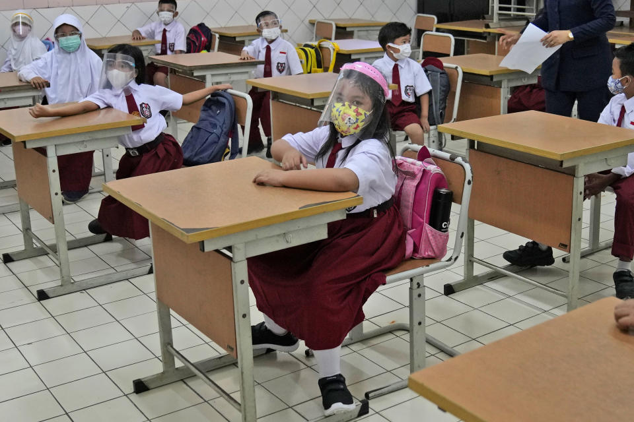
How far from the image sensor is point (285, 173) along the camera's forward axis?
248 cm

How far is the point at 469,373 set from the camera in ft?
4.59

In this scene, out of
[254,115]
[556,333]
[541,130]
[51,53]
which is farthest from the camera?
[254,115]

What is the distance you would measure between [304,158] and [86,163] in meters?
2.28

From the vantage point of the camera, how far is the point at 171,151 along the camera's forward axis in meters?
4.02

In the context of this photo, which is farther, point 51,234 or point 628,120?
point 51,234

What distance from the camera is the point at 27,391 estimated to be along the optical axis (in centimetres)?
283

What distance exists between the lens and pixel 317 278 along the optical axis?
2.51m

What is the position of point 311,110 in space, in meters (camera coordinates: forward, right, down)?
(4.75, -0.04, -0.63)

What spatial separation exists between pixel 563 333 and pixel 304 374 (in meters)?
1.50

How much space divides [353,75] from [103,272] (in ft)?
6.58

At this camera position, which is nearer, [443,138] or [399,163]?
[399,163]

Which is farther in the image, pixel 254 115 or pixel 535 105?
pixel 254 115

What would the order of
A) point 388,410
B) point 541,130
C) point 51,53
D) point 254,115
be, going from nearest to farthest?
point 388,410 < point 541,130 < point 51,53 < point 254,115

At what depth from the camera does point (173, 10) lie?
7.79m

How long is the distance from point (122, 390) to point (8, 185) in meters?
3.21

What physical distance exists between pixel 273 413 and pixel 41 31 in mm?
6208

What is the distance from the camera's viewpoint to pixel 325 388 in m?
2.61

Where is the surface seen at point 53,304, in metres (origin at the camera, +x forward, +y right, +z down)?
(3.58, -1.25, 0.45)

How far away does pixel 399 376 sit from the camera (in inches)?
113

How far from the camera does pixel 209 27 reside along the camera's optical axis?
28.4ft

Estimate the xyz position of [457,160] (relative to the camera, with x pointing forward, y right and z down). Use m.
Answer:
(2.65, 0.49, -0.18)

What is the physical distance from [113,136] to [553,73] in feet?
7.71
